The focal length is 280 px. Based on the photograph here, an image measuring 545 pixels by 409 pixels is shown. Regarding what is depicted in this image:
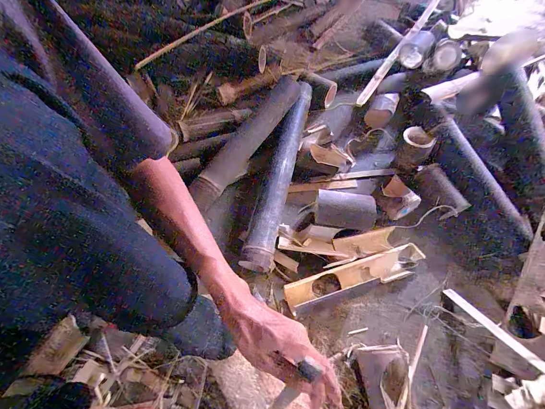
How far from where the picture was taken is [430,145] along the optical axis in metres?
0.680

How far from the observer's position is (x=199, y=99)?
0.883m

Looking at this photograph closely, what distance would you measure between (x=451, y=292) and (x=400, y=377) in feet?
0.739

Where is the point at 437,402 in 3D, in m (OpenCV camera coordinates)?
(0.295, 0.354, 0.491)

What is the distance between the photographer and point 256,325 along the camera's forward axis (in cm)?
30.1

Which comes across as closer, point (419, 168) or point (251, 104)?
point (419, 168)

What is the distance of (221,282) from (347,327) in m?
0.344

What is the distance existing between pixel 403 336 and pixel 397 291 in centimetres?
8.8

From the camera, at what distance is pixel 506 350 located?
0.510 m

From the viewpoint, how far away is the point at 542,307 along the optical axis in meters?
0.543

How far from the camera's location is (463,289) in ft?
1.948

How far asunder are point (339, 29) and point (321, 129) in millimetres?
463

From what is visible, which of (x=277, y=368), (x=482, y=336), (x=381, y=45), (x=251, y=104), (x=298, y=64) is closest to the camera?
(x=277, y=368)

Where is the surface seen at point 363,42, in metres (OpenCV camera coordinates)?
(0.342, -0.605, 1.029)

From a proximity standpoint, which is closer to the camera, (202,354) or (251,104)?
(202,354)

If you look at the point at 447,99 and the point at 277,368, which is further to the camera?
the point at 447,99

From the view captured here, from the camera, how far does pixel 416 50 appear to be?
2.849ft

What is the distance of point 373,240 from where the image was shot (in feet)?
2.066

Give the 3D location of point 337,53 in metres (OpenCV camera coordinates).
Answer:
(0.237, -0.553, 1.006)

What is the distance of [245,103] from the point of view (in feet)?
2.736

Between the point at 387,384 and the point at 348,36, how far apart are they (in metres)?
1.095

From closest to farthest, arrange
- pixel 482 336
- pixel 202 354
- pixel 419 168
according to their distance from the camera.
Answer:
pixel 202 354 → pixel 482 336 → pixel 419 168

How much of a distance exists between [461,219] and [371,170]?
0.236 m
